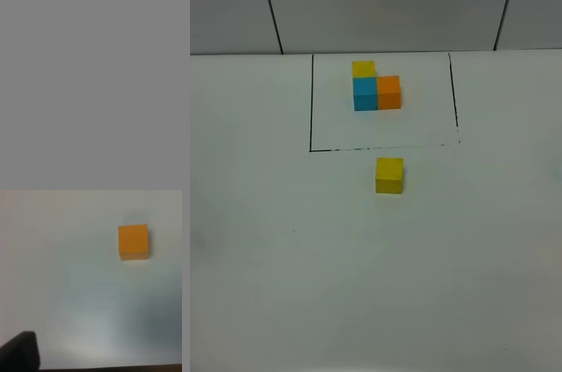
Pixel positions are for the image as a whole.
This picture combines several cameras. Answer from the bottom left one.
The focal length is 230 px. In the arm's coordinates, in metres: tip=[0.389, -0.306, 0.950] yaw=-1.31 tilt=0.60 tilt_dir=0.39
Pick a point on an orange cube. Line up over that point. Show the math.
Orange cube: pixel (133, 241)
Where the gripper would land: (134, 333)
Error right in the picture ≈ 0.001 m
Error up in the picture ≈ 0.122 m
Picture right, in the arm's axes = (cos(yaw), sin(yaw)) = (cos(-1.31), sin(-1.31)) = (0.258, -0.966)
Picture up, in the arm's axes = (-sin(yaw), cos(yaw)) = (0.966, 0.258)
Move = error right * picture right + error up * picture up = 0.001 * (0.258, -0.966) + 0.122 * (0.966, 0.258) = (0.118, 0.031) m
Goal = tip + move = (0.389, -0.306) + (0.118, 0.031) = (0.507, -0.275) m
Distance to move = sqrt(0.118^2 + 0.031^2) = 0.122 m
Lined up before the move (within 0.02 m)? 0.122 >= 0.02, so no
